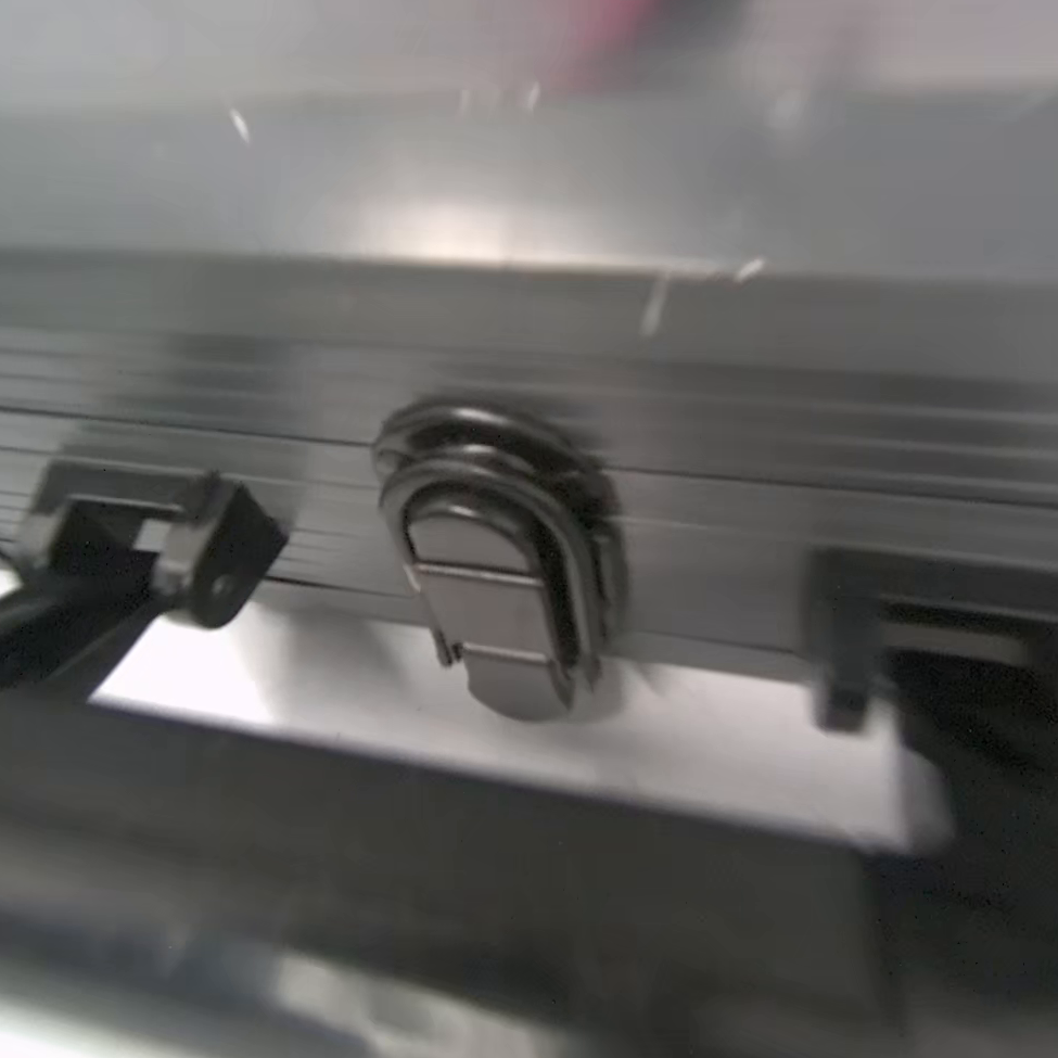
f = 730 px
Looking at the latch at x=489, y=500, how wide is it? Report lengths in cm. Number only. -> 2.7
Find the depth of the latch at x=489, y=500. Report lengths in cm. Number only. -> 8.0
